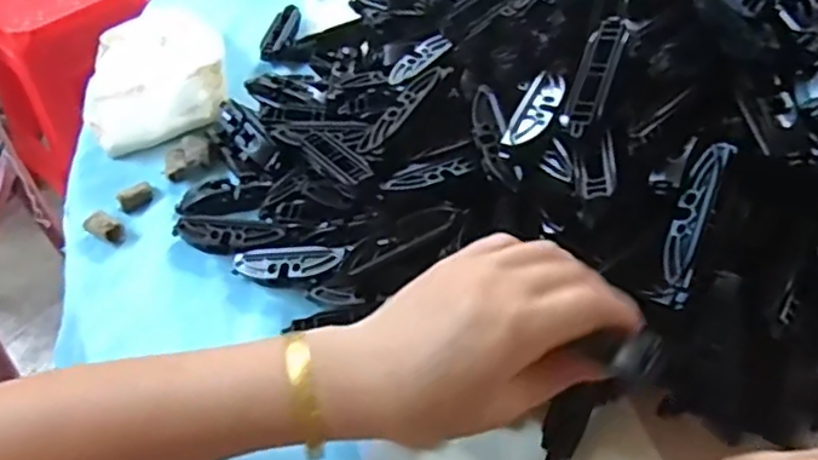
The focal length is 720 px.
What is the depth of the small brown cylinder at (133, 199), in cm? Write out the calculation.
Endpoints: (119, 205), (154, 189)
Actual span ~ 2.6 cm
Span in pixels = sqrt((154 - 119)**2 + (205 - 189)**2) = 38 px
Distance from the camera = focal length * actual span / span in pixels = 720 * 2.6 / 38 = 49.3 cm
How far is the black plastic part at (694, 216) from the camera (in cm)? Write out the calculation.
Endpoints: (719, 142), (663, 304)
Actual span ~ 8.4 cm
Span in pixels = sqrt((719 - 663)**2 + (304 - 142)**2) = 171 px
Distance from the camera = focal length * actual span / span in pixels = 720 * 8.4 / 171 = 35.4 cm
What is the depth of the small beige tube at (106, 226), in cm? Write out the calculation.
Endpoints: (85, 219), (124, 240)
Actual span ~ 2.8 cm
Span in pixels = sqrt((124 - 85)**2 + (240 - 219)**2) = 44 px
Distance from the camera = focal length * actual span / span in pixels = 720 * 2.8 / 44 = 45.8 cm
